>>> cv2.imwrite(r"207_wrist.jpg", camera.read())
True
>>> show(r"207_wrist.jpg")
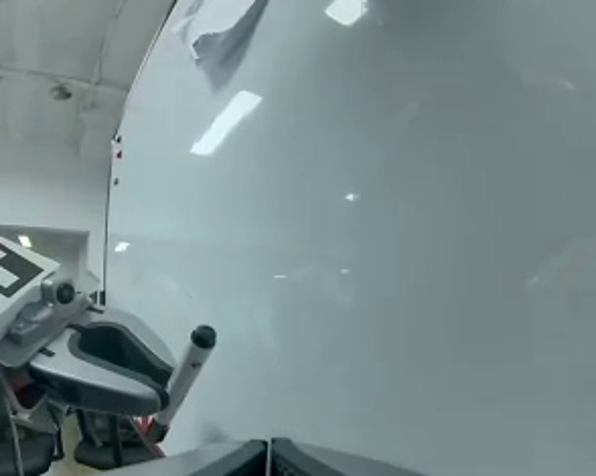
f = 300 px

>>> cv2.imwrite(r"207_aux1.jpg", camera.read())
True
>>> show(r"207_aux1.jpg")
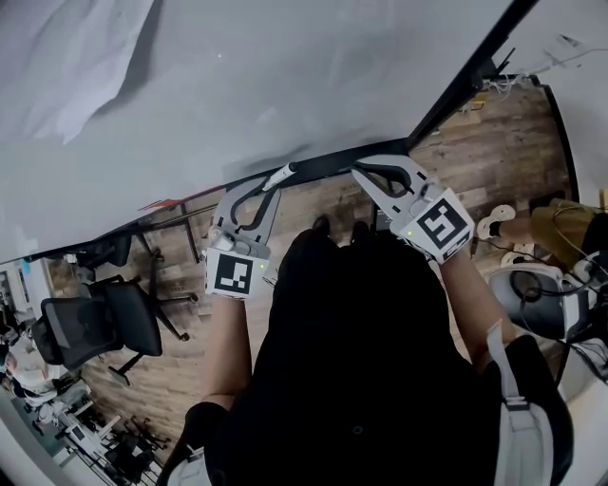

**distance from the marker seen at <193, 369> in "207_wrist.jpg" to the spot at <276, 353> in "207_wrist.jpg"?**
~57 millimeters

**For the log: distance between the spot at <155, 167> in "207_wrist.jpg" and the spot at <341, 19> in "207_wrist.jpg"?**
~401 millimeters

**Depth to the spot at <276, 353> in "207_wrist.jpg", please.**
~197 millimeters

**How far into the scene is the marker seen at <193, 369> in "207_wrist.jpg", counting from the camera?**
~170 millimeters

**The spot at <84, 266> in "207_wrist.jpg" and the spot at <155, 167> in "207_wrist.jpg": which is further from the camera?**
The spot at <84, 266> in "207_wrist.jpg"

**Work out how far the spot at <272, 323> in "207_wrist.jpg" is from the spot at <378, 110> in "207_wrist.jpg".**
~145 millimeters

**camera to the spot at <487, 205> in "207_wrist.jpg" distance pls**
~112 millimeters

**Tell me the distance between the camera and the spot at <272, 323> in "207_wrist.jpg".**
~204 millimeters

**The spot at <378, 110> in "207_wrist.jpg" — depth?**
~157 millimeters

